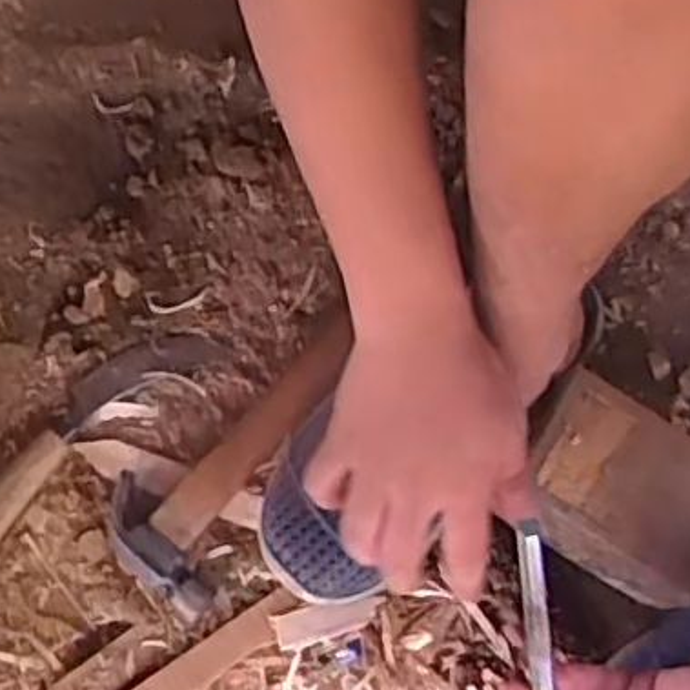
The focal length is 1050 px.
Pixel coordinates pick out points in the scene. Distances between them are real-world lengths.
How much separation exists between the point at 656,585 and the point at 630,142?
308 millimetres

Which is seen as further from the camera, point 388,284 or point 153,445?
point 153,445

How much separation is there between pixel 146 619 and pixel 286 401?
0.527 feet

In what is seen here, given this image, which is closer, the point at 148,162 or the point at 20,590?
the point at 20,590

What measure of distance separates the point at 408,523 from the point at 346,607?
124mm

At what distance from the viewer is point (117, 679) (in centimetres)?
62.6

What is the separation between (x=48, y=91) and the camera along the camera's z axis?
75.0cm

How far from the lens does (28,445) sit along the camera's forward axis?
66.5 centimetres

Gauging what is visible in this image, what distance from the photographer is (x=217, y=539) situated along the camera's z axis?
0.65m

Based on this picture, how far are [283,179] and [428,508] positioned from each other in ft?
0.93

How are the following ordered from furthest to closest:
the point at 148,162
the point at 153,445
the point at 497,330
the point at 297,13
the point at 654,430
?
the point at 148,162
the point at 153,445
the point at 654,430
the point at 497,330
the point at 297,13

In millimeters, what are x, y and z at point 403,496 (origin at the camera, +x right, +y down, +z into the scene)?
(29, 75, 519)

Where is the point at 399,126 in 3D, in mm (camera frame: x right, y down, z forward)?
(22, -89, 437)

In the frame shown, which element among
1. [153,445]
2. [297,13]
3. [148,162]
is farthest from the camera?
[148,162]

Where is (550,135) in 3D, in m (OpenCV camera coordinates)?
(0.073, -0.075, 0.384)

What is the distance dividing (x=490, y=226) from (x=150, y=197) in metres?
0.32

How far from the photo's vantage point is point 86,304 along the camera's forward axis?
697mm

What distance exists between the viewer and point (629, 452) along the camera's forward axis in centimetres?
59.7

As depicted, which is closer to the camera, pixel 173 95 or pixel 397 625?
pixel 397 625

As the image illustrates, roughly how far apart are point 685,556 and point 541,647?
0.12 meters

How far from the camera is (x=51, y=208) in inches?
28.76

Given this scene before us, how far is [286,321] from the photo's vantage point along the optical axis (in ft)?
2.26

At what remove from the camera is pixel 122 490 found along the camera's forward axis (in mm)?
641
